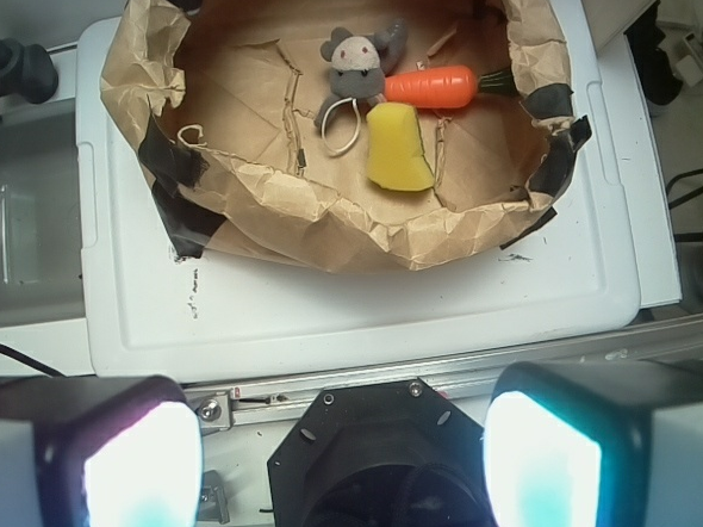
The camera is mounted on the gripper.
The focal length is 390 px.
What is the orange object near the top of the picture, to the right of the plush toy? A toy carrot
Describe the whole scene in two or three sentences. A crumpled brown paper container with black tape on it sits on a white plastic surface, holding a small grey plush toy, a toy carrot and a yellow block-like object. Two dark gripper fingers with brightly glowing tips reach in from the bottom corners. Metal rails and a black mechanical part can be seen between them.
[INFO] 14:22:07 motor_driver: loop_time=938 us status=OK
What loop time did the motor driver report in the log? The motor driver reported a loop time of 938 us.
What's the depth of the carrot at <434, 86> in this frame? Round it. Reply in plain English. I'd estimate 28 cm.
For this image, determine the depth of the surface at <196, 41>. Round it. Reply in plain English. Roughly 28 cm from the viewpoint.
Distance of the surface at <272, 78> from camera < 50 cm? Yes
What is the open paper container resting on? It is resting on a white plastic surface that looks like a storage bin lid.
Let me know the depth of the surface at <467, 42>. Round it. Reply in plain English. Looks like 29 cm.
